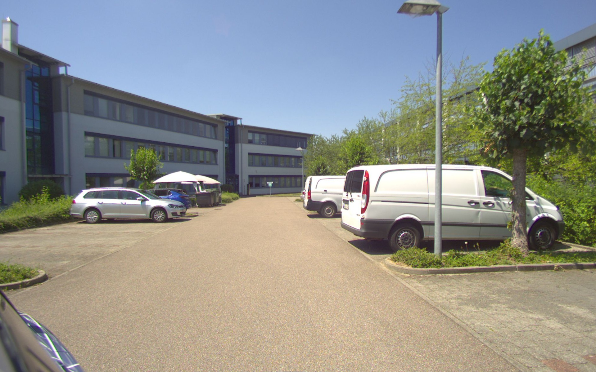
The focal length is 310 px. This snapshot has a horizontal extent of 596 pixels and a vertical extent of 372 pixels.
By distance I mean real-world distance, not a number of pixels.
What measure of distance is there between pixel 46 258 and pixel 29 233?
16.3 feet

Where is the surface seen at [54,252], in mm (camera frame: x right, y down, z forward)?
(-5669, 1553, 7349)

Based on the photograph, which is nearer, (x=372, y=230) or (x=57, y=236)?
(x=372, y=230)

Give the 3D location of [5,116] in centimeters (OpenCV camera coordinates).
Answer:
(-1755, -404, 1886)

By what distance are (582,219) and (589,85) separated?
13.1 ft

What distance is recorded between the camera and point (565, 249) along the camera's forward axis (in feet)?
22.9

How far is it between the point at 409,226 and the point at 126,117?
30.1m

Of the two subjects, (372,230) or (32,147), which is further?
(32,147)

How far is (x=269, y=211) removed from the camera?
19.1m

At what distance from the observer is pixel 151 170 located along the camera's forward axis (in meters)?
15.3

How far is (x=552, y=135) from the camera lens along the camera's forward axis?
522cm

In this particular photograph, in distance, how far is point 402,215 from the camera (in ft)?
20.9

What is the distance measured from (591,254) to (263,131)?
43381mm

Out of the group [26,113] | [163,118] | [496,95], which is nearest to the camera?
[496,95]

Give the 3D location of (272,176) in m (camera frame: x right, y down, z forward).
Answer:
(-3.29, -1.25, 48.14)

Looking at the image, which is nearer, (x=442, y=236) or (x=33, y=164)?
(x=442, y=236)

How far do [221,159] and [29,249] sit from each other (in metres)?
33.9

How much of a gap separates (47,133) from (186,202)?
572 inches

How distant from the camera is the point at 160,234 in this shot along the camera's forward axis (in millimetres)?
10205

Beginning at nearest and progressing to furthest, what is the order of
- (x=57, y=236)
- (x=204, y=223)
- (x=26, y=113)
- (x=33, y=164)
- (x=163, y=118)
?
(x=57, y=236)
(x=204, y=223)
(x=26, y=113)
(x=33, y=164)
(x=163, y=118)

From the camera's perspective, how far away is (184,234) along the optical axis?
9888mm

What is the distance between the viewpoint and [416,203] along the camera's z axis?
21.1ft

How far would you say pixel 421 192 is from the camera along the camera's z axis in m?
6.46
